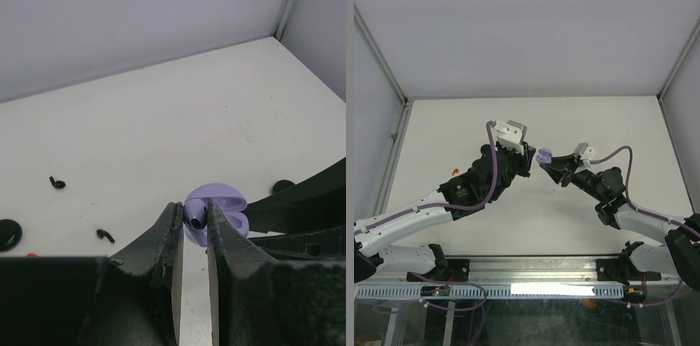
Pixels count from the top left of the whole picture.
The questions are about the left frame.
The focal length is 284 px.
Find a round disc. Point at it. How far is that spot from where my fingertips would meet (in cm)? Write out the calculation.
Where the fingertips would meet: at (195, 210), depth: about 14.9 cm
Round disc: at (3, 235), depth: about 40.4 cm
Ahead = object depth - fingertip depth = 40.4 - 14.9 = 25.5 cm
Right of the fingertips: about -27.8 cm
Down from the fingertips: about 6.8 cm
Distance = sqrt(ahead^2 + right^2 + down^2) = sqrt(25.5^2 + (-27.8)^2 + 6.8^2) = 38.3 cm
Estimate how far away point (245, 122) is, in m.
0.60
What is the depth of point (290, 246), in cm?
19.3
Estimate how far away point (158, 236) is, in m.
0.10
